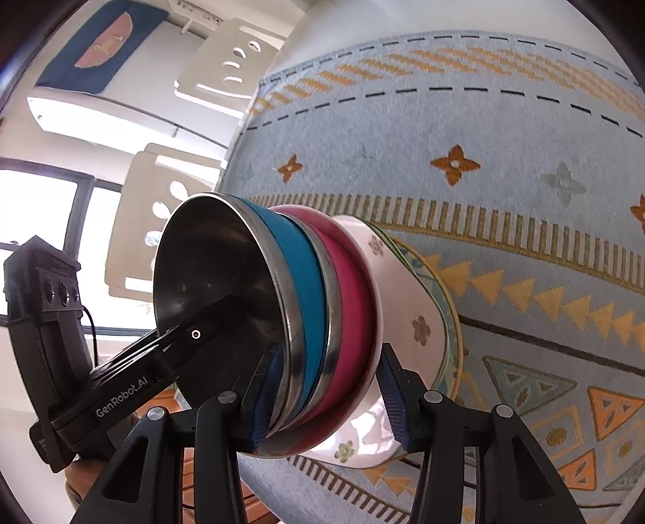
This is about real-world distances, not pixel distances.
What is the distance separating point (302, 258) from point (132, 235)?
54.1 cm

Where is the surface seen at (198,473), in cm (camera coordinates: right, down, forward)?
(-3.1, 4.6, 4.2)

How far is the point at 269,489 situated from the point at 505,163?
456 mm

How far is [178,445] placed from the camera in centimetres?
6.0

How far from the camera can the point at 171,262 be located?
0.431 ft

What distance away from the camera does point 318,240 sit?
10.7cm

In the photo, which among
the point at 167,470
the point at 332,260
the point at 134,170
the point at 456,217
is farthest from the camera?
the point at 134,170

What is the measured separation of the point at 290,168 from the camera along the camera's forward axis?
28.7cm

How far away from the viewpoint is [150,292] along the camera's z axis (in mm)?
473

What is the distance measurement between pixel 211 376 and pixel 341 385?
0.304 feet

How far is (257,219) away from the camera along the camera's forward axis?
0.090 m

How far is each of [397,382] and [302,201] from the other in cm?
22.9

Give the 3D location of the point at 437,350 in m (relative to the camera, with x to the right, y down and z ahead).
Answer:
(0.062, 0.036, 0.123)

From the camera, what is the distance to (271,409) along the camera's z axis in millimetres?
82

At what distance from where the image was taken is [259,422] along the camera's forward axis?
0.070m

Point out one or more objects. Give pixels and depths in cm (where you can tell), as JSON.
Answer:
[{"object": "blue band", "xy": [304, 296]}, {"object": "flowered plate", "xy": [443, 290], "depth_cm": 14.2}, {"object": "white flowered bowl", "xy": [407, 298], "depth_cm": 13.9}, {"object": "red band", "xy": [350, 290]}]

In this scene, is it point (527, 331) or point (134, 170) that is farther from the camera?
point (134, 170)

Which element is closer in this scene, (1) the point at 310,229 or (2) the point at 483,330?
(1) the point at 310,229
